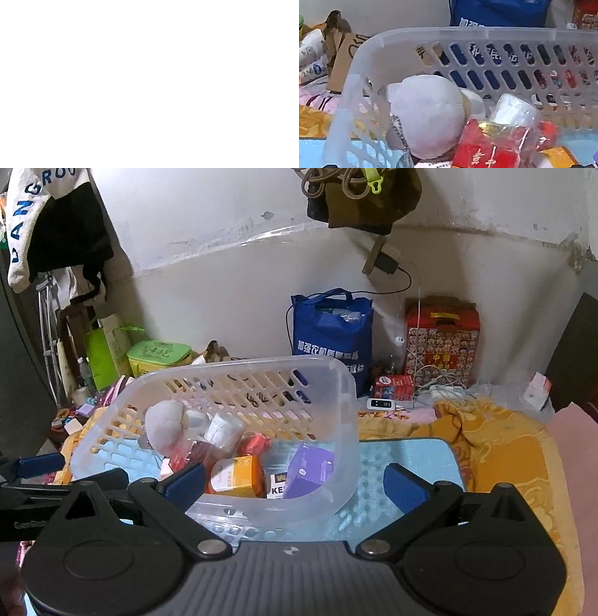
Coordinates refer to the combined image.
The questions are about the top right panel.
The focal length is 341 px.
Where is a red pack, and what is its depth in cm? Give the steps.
Location: (493, 155)
Edges: (459, 140), (531, 161)
Apparent span = √((531 − 459)² + (161 − 140)²) = 75 px
Actual span ≈ 5.9 cm
Depth = focal length × actual span / apparent span = 341 × 5.9 / 75 = 26.8 cm
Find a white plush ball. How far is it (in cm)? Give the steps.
Location: (428, 116)
Edges: (398, 82), (459, 138)
Apparent span = √((459 − 398)² + (138 − 82)²) = 83 px
Actual span ≈ 6.9 cm
Depth = focal length × actual span / apparent span = 341 × 6.9 / 83 = 28.3 cm
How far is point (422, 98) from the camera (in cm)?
27.2
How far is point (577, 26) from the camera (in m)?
0.940
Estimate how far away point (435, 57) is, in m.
0.302
